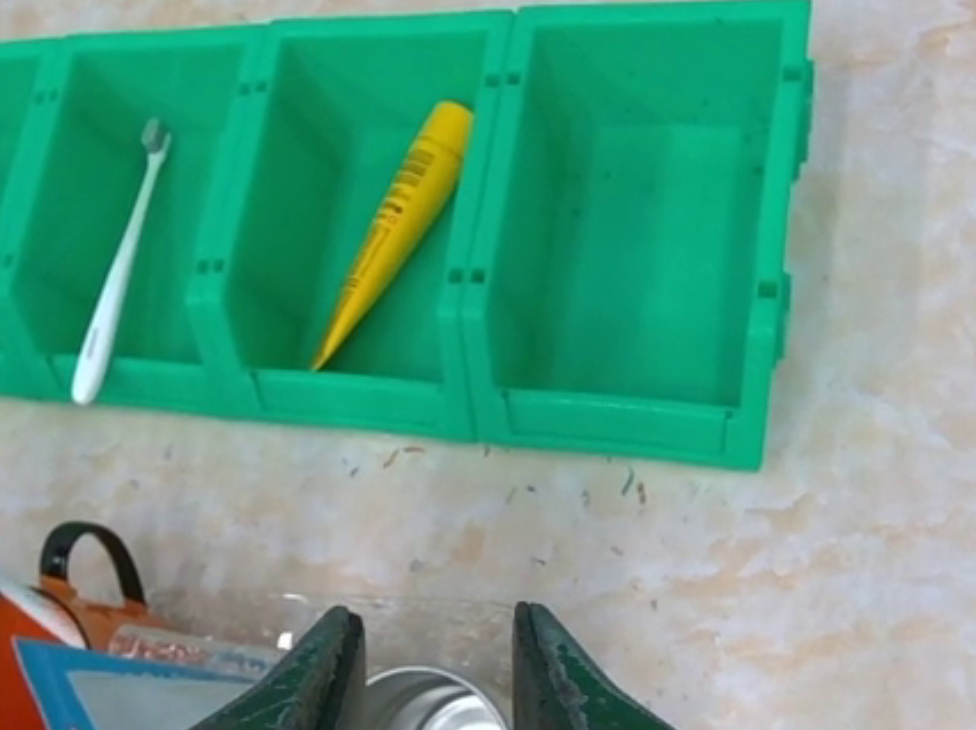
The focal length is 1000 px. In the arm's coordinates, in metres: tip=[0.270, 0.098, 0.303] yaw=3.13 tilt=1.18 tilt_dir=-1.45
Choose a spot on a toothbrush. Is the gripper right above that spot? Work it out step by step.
Toothbrush: at (95, 354)
Where the gripper would land: (663, 725)
Gap right in the picture ≈ -0.255 m
Gap up in the picture ≈ 0.176 m
Picture right, in the arm's axes = (cos(yaw), sin(yaw)) = (cos(3.13), sin(3.13)) = (-1.000, 0.012)
Picture up, in the arm's axes = (-sin(yaw), cos(yaw)) = (-0.012, -1.000)
Move = gap right × picture right + gap up × picture up = -0.255 × (-1.000, 0.012) + 0.176 × (-0.012, -1.000) = (0.253, -0.179) m
New position = tip + move = (0.270, 0.098) + (0.253, -0.179) = (0.523, -0.081) m
Length of the move = √(0.253² + (-0.179)²) = 0.310 m
Lined up (within 0.02 m)? 0.310 ≥ 0.02, so no
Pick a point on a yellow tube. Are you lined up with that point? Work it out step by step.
Yellow tube: at (425, 175)
Where the gripper would land: (663, 725)
Gap right in the picture ≈ -0.092 m
Gap up in the picture ≈ 0.253 m
Picture right, in the arm's axes = (cos(yaw), sin(yaw)) = (cos(3.13), sin(3.13)) = (-1.000, 0.012)
Picture up, in the arm's axes = (-sin(yaw), cos(yaw)) = (-0.012, -1.000)
Move = gap right × picture right + gap up × picture up = -0.092 × (-1.000, 0.012) + 0.253 × (-0.012, -1.000) = (0.089, -0.254) m
New position = tip + move = (0.270, 0.098) + (0.089, -0.254) = (0.359, -0.156) m
Length of the move = √(0.089² + (-0.254)²) = 0.269 m
Lined up (within 0.02 m)? 0.269 ≥ 0.02, so no
